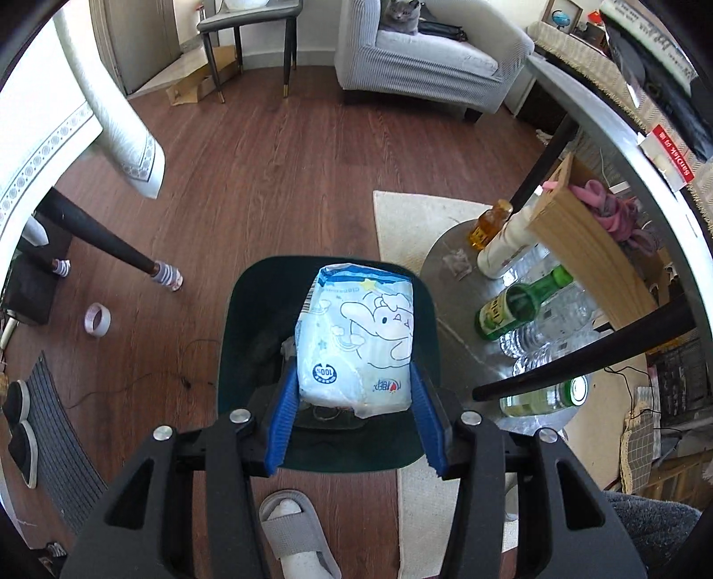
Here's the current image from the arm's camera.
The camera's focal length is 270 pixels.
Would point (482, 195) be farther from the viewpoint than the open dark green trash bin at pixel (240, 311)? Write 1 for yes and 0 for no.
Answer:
1
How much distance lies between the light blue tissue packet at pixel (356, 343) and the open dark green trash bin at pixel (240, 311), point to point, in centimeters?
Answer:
21.4 centimeters
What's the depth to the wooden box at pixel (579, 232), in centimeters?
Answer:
21.3 centimeters
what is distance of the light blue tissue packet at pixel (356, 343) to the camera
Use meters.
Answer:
0.121 meters
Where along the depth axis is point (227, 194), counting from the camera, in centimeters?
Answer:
67.2 centimeters
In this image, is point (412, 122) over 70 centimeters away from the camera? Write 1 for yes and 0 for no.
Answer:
1
